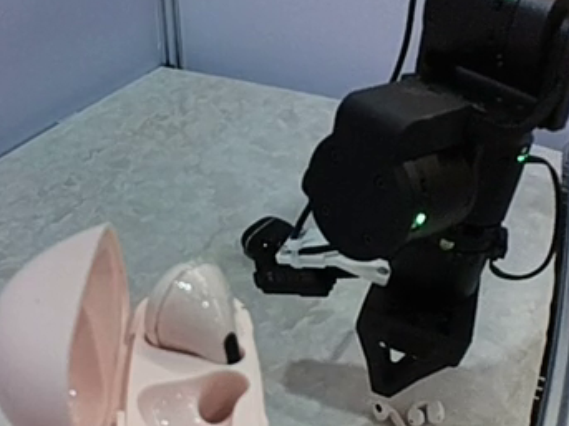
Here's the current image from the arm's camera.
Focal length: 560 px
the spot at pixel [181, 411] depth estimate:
8cm
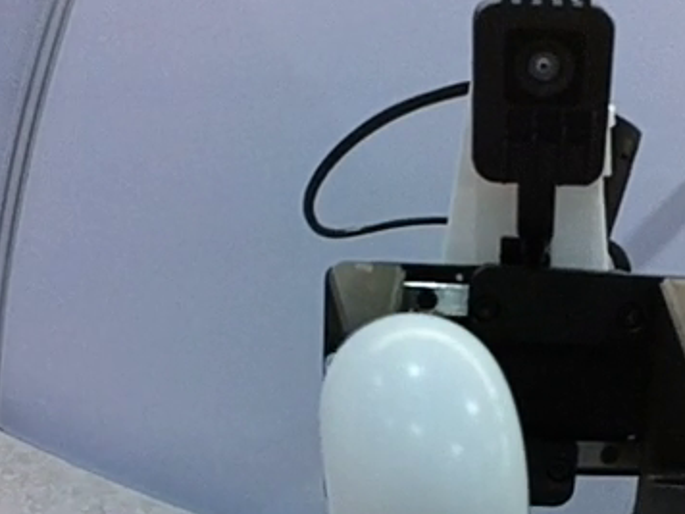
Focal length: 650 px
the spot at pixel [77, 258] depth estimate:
94cm
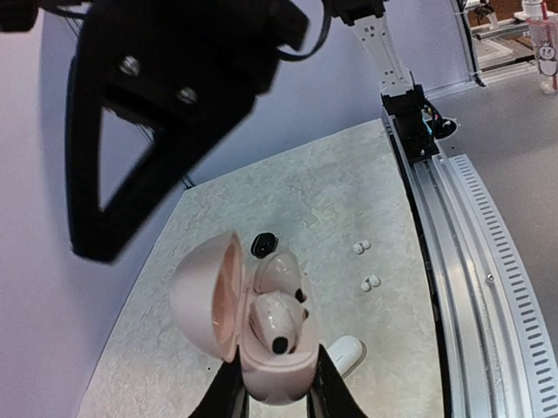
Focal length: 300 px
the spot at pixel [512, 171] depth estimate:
40cm
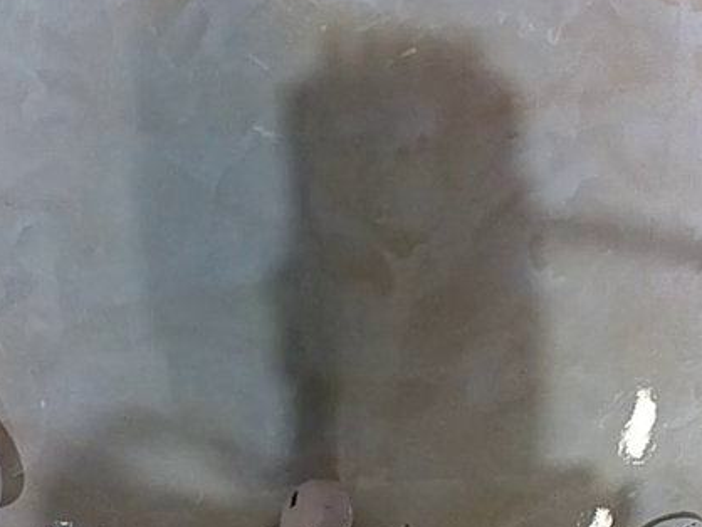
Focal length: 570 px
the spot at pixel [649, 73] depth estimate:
8cm
